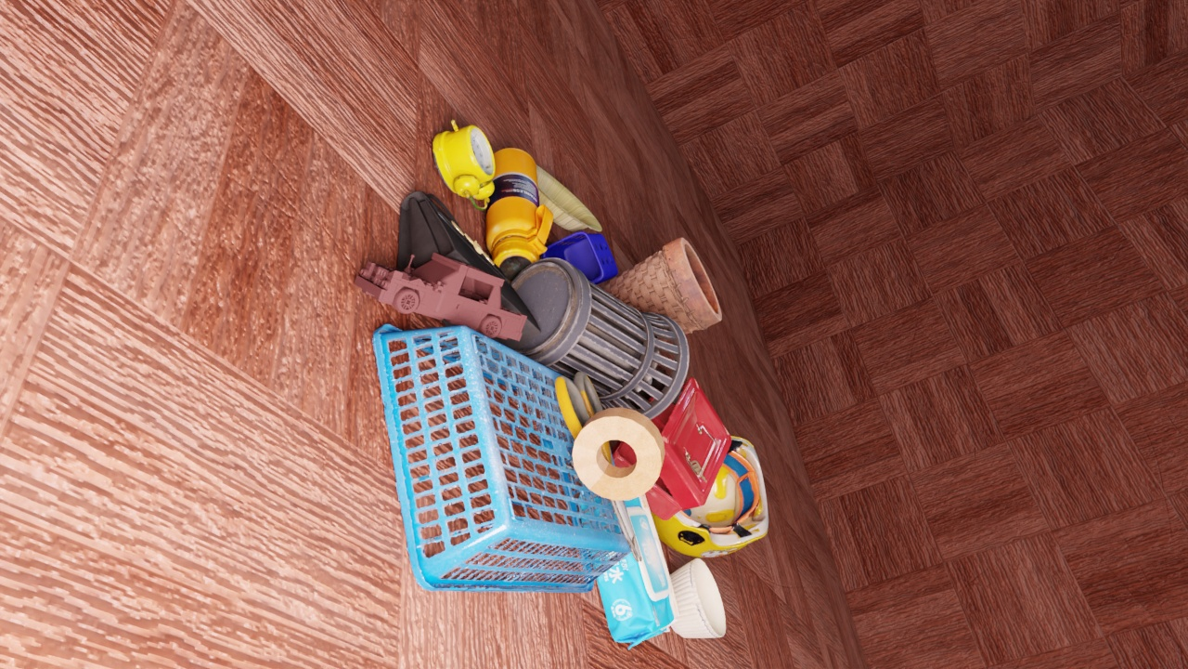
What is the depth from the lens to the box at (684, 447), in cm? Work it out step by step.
Edge pixels: (615, 465), (700, 387)
True size parallel to the image plane: about 16.2 cm
Size in the image = sqrt((700 - 615)^2 + (465 - 387)^2) = 115 px
Focal length: about 850 px
Distance = focal length * true size / size in the image = 850 * 16.2 / 115 = 119.7 cm
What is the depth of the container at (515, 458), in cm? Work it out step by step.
Edge pixels: (468, 328), (468, 591)
True size parallel to the image plane: about 27.9 cm
Size in the image = 591 - 328 = 263 px
Distance = focal length * true size / size in the image = 850 * 27.9 / 263 = 90.2 cm
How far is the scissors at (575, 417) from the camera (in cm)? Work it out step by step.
Edge pixels: (570, 378), (635, 559)
True size parallel to the image plane: about 21.6 cm
Size in the image = sqrt((635 - 570)^2 + (559 - 378)^2) = 192 px
Distance = focal length * true size / size in the image = 850 * 21.6 / 192 = 95.6 cm
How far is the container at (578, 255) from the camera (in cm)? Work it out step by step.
Edge pixels: (551, 243), (616, 275)
True size parallel to the image plane: about 11.8 cm
Size in the image = sqrt((616 - 551)^2 + (275 - 243)^2) = 72 px
Distance = focal length * true size / size in the image = 850 * 11.8 / 72 = 139.3 cm
